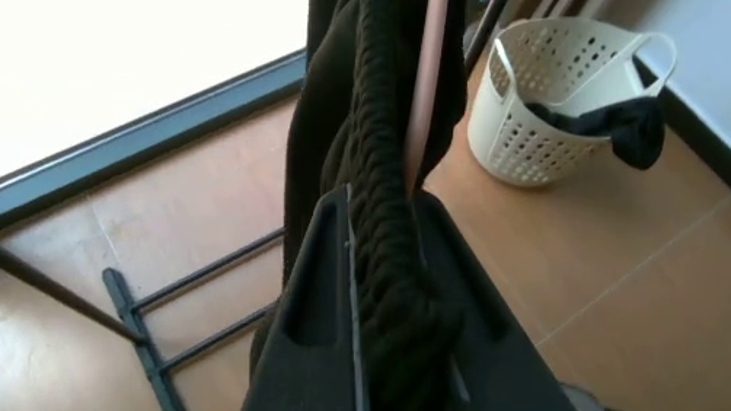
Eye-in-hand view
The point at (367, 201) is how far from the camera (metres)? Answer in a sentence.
Relative to the camera, the point at (367, 201) sits at a depth of 0.097 metres.
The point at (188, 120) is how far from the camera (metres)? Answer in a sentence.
Relative to the camera, the point at (188, 120) sits at a depth of 1.221 metres.
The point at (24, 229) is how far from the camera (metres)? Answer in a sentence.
Relative to the camera, the point at (24, 229) sits at a depth of 1.080 metres.
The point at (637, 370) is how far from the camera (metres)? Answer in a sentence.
Relative to the camera, the point at (637, 370) sits at a depth of 1.199 metres.
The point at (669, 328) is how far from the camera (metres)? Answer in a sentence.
Relative to the camera, the point at (669, 328) sits at a depth of 1.260 metres.
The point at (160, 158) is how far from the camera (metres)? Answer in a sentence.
Relative to the camera, the point at (160, 158) sits at a depth of 1.213 metres.
